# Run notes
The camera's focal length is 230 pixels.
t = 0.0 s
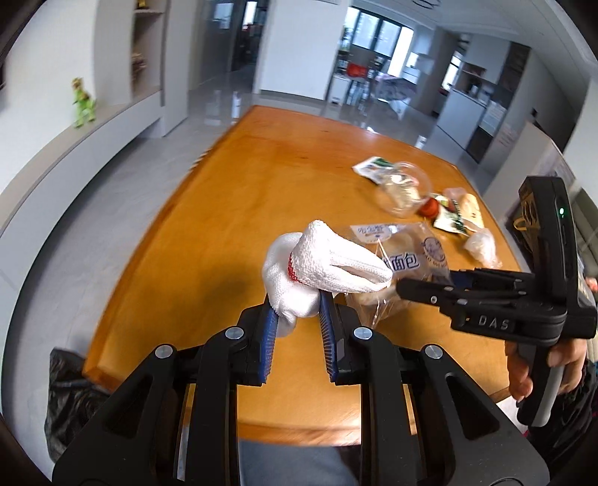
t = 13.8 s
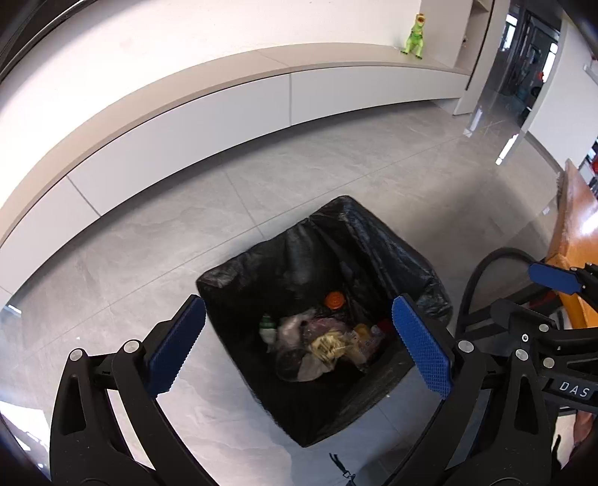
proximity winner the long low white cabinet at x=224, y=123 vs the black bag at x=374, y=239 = the black bag
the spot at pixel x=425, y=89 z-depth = 0.794 m
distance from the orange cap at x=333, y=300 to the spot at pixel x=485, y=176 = 1.014 m
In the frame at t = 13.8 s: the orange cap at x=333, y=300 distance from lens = 0.520 m
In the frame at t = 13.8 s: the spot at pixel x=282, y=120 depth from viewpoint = 0.619 m
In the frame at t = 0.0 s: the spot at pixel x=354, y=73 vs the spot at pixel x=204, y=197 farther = the spot at pixel x=354, y=73
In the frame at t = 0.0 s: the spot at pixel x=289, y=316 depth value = 0.101 m
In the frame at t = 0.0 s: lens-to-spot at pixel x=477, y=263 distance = 0.345 m
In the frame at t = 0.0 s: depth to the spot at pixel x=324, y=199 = 0.362 m
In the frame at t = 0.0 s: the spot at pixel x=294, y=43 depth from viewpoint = 1.773 m
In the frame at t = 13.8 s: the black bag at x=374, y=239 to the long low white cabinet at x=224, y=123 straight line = 0.466 m
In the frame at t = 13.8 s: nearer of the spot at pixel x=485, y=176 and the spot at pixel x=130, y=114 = the spot at pixel x=130, y=114
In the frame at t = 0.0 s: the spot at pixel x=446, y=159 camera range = 2.270 m
